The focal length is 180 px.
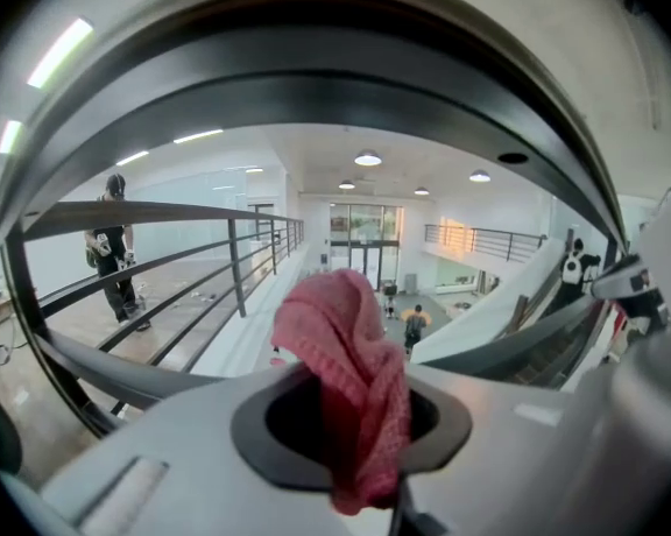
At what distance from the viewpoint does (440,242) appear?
689.6 centimetres

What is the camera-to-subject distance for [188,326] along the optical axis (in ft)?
2.298

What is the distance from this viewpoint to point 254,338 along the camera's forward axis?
1.138 metres

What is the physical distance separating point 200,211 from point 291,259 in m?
2.918

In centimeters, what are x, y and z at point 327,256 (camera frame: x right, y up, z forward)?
(-34.0, 50.2, 783.4)

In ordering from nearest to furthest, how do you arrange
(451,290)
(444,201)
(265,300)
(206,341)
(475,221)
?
(206,341), (265,300), (475,221), (444,201), (451,290)

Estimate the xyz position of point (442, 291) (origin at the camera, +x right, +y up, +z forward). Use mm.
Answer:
(5949, -1325, 8771)

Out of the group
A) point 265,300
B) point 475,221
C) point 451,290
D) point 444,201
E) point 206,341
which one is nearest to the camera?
point 206,341

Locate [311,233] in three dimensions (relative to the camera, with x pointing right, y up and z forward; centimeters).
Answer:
(-103.6, 149.3, 749.2)

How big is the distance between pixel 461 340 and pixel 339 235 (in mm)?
6609

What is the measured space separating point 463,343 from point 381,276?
6744 mm

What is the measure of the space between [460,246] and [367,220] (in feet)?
13.704

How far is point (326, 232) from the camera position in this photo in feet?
24.866

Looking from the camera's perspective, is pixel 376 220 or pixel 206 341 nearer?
pixel 206 341

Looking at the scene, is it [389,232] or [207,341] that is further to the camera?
[389,232]

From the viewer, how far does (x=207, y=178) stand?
12.327 feet

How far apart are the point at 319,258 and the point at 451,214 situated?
234.93 inches

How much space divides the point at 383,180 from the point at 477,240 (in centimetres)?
390.3

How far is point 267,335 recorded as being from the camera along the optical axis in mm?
1217

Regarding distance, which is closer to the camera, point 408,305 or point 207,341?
point 207,341

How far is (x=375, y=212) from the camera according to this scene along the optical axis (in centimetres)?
791.6

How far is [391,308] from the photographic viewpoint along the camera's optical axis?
262.43 inches

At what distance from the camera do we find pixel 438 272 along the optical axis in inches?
343.18
